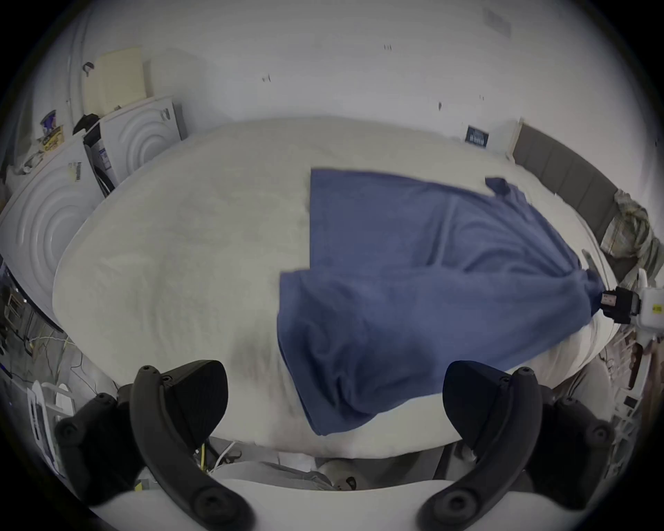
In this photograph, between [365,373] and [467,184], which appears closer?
[365,373]

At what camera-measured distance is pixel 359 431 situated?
4.33 inches

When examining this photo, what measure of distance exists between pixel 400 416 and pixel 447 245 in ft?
0.674

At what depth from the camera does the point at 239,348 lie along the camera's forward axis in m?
0.143

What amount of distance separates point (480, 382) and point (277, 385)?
0.132 metres

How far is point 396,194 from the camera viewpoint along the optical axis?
29.7 cm

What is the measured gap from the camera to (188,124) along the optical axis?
874mm

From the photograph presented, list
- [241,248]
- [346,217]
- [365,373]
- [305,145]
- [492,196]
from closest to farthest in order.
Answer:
[365,373]
[241,248]
[346,217]
[492,196]
[305,145]

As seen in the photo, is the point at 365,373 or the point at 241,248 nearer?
the point at 365,373

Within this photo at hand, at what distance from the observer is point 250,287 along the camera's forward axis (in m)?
0.180

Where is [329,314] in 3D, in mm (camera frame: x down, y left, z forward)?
(40, 2, 161)

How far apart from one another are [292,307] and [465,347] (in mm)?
162

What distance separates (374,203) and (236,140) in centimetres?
54.6

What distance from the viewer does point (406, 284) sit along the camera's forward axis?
0.607 ft

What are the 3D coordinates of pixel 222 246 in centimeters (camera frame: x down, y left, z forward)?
(-2.3, 13.2, 21.3)

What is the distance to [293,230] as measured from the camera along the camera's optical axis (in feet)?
0.763

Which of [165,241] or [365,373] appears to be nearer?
[365,373]

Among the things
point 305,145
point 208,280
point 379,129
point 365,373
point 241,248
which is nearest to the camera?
point 365,373

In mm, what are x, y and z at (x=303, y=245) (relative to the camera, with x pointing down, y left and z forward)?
(-23, 33, 217)

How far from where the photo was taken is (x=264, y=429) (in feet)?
0.345

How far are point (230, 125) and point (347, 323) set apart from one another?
1120 millimetres

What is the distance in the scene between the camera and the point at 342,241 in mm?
223

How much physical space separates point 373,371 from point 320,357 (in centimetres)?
4.2
